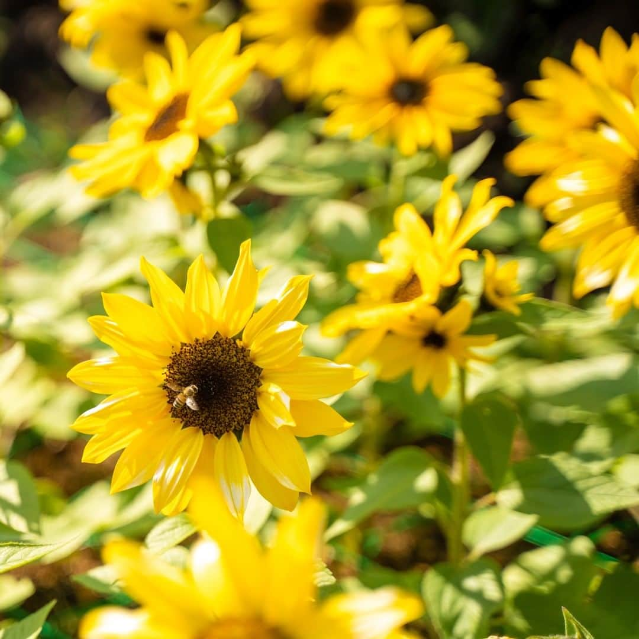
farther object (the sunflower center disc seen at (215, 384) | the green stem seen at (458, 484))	the green stem
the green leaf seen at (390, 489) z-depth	501 millimetres
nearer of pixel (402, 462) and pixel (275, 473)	pixel (275, 473)
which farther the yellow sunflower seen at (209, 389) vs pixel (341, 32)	pixel (341, 32)
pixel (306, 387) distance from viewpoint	416 millimetres
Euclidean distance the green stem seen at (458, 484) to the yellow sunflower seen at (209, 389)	148 millimetres
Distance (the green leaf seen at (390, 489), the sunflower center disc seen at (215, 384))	116 millimetres
